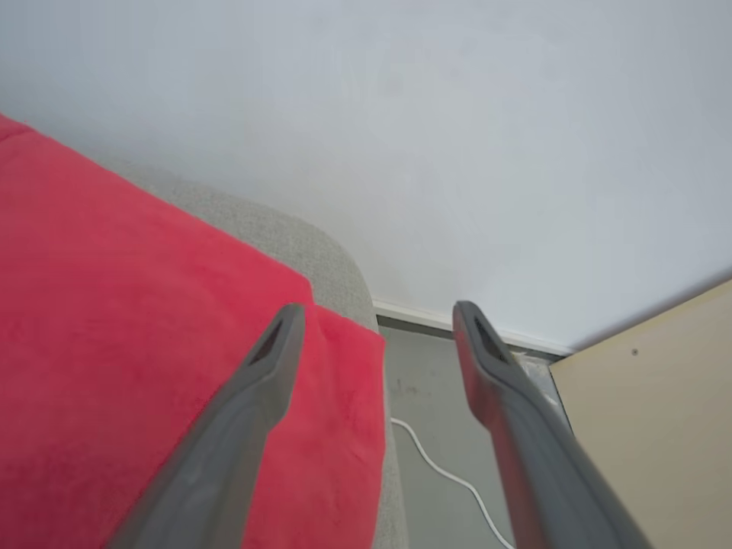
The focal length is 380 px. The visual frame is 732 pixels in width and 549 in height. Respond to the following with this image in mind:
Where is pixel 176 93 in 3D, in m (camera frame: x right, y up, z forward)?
(-0.179, 0.172, 0.360)

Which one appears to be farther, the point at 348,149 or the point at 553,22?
the point at 348,149

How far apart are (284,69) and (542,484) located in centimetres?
38.8

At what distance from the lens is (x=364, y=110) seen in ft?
1.32

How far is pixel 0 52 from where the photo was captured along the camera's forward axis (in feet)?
1.01

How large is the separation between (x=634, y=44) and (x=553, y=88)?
0.09 metres

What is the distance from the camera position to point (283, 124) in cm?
40.3

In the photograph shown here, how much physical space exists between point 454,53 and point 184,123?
280 mm

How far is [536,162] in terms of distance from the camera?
48.7cm

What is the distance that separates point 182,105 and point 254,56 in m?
0.09

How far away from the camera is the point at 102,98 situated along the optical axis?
35.4 cm

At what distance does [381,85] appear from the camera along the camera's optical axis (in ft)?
1.25

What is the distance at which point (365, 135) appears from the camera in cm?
42.8

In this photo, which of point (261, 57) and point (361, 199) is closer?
point (261, 57)

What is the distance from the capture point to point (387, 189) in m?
0.50

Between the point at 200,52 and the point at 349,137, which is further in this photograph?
the point at 349,137

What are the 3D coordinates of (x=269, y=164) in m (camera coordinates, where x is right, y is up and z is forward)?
(-0.111, 0.128, 0.441)

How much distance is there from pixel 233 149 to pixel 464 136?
0.876 ft

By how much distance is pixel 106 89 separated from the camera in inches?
13.67

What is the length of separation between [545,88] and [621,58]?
3.30 inches

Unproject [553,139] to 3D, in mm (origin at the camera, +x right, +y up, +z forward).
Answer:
(238, 172, 460)
